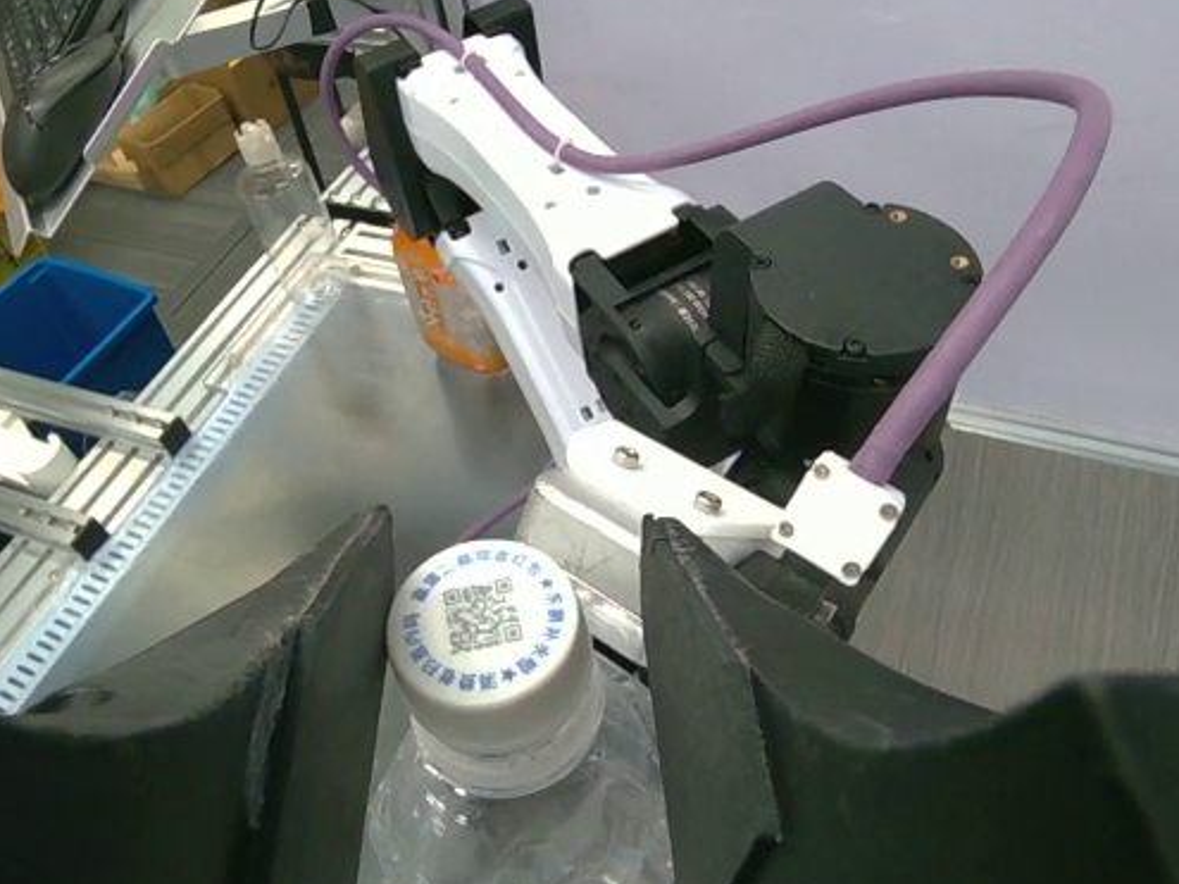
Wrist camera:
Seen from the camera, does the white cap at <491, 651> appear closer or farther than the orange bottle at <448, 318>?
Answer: closer
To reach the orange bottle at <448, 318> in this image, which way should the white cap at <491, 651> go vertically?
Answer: up
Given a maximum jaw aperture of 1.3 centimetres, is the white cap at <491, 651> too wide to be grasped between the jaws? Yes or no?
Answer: yes
